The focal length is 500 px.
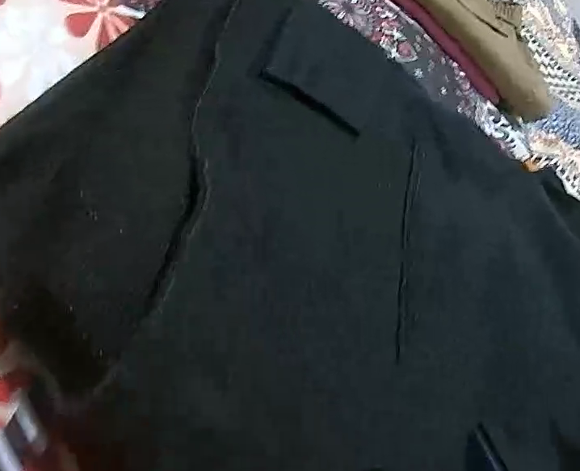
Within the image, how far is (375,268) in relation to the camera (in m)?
0.155

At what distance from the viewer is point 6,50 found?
0.322 ft

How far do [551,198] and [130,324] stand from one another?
0.828 ft

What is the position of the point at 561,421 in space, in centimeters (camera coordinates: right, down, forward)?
(10.4, 6.9, 15.9)

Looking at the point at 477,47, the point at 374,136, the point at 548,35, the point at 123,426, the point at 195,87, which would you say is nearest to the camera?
the point at 123,426

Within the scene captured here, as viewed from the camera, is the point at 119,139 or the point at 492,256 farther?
the point at 492,256

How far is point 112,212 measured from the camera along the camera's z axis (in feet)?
0.346

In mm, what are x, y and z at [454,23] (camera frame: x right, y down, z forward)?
(138, -191, 391)

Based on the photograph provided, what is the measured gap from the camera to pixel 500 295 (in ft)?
0.600

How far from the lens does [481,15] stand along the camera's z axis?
40.7 cm

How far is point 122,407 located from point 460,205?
15.9 centimetres

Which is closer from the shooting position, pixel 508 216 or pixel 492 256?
pixel 492 256

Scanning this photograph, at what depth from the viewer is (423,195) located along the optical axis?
0.190 meters

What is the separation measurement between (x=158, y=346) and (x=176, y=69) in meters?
0.084

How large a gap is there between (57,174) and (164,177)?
0.027m

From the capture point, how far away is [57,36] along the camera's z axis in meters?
0.113

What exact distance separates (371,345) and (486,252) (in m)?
0.083

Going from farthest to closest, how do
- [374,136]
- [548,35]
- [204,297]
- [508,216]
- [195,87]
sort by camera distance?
[548,35] > [508,216] > [374,136] > [195,87] > [204,297]

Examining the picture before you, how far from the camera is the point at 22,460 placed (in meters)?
0.081

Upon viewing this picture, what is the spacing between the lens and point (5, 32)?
9.9 centimetres

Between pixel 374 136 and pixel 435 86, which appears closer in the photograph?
pixel 374 136

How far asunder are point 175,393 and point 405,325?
0.266ft

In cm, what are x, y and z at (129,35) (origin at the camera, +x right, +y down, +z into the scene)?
(-4.8, -6.1, 13.5)
